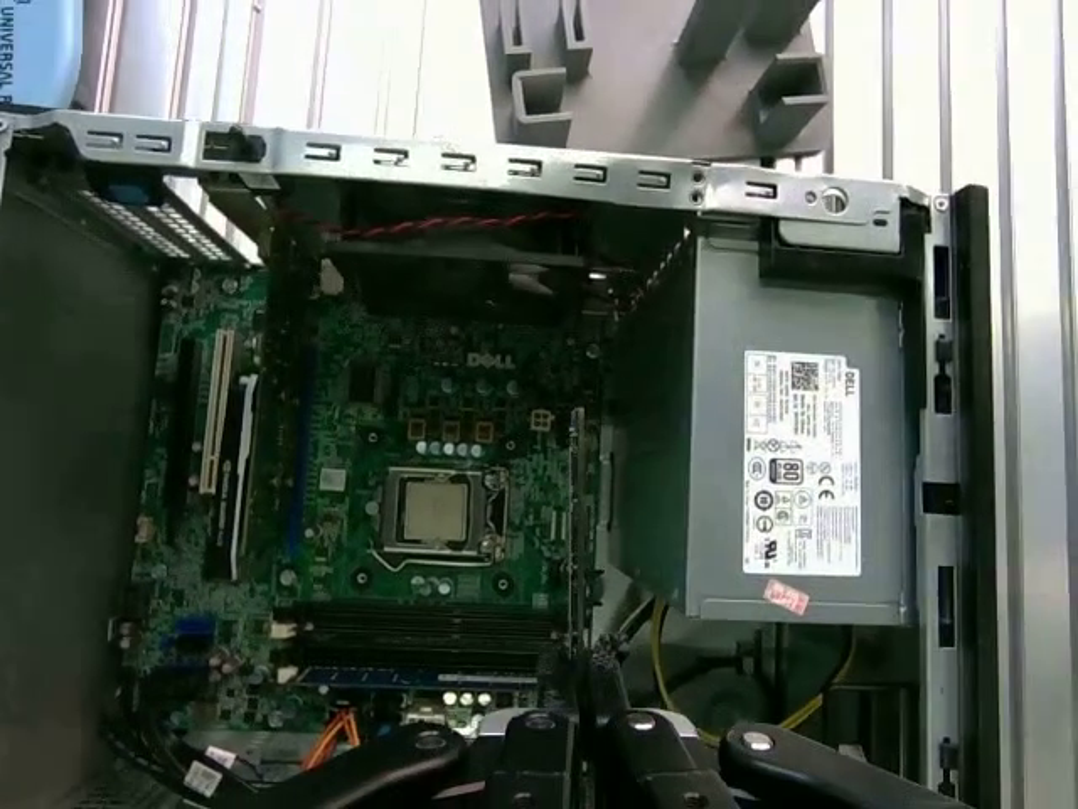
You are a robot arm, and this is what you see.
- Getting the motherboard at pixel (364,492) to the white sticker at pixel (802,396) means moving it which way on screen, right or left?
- right
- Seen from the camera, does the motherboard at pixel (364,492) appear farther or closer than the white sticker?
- farther
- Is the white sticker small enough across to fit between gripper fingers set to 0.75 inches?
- no
